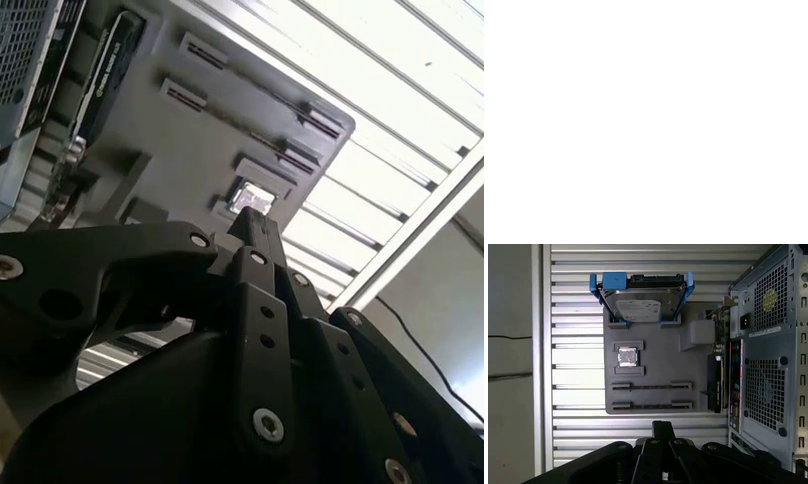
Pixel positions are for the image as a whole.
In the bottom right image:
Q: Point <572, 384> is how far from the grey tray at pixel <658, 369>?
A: 166 mm
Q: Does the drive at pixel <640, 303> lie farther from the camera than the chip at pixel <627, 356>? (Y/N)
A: N
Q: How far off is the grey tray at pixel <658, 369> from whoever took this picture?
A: 368 mm
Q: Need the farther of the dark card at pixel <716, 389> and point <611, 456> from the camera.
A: The dark card at pixel <716, 389>
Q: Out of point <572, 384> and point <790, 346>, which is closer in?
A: Point <790, 346>
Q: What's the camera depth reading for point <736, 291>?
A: 363 mm
